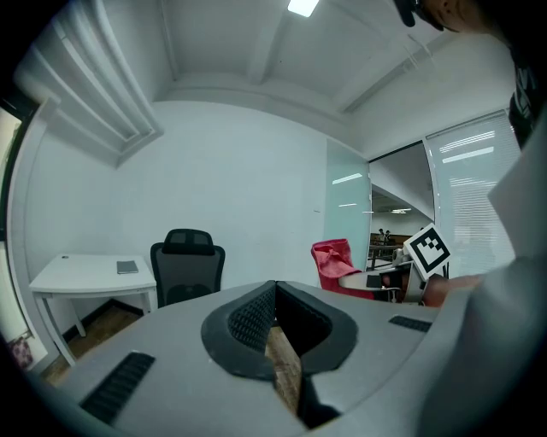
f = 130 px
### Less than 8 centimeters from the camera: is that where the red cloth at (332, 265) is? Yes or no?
no

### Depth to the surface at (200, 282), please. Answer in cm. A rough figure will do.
81 centimeters

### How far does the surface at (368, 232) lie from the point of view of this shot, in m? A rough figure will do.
1.73 meters

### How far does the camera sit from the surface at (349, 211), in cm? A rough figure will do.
163 centimeters

